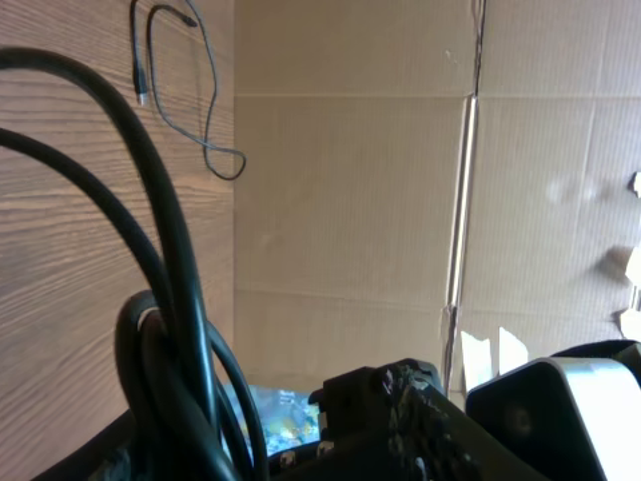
> please estimate depth for the spot at pixel (540, 409)
(in cm) Answer in a sentence.
The distance between the lens and the spot at pixel (540, 409) is 11.3 centimeters.
> Which is at less depth: the spot at pixel (339, 386) or the spot at pixel (617, 187)? Answer in a sentence.
From the camera's viewpoint, the closer of the spot at pixel (339, 386) and the spot at pixel (617, 187) is the spot at pixel (339, 386).
> Please tell me the depth of the spot at pixel (614, 132) as seen from the camera. (in cm) Answer in a sentence.
Judging by eye, the spot at pixel (614, 132) is 72.0 centimeters from the camera.
> Let me know the depth of the spot at pixel (119, 289). (in cm) Answer in a sentence.
Seen from the camera, the spot at pixel (119, 289) lies at a depth of 50.0 centimeters.
> I'd like the distance from the camera to the spot at pixel (212, 307). (in cm) Answer in a sentence.
Judging by eye, the spot at pixel (212, 307) is 78.4 centimeters from the camera.
> Estimate how far from the lens the spot at pixel (605, 28) is. (in cm) Answer in a sentence.
The spot at pixel (605, 28) appears at a camera distance of 69.3 centimeters.
> How far is the spot at pixel (339, 386) to the spot at pixel (540, 409), in cm? Answer in a sentence.
A string stretched from the spot at pixel (339, 386) to the spot at pixel (540, 409) would measure 8.9 centimeters.
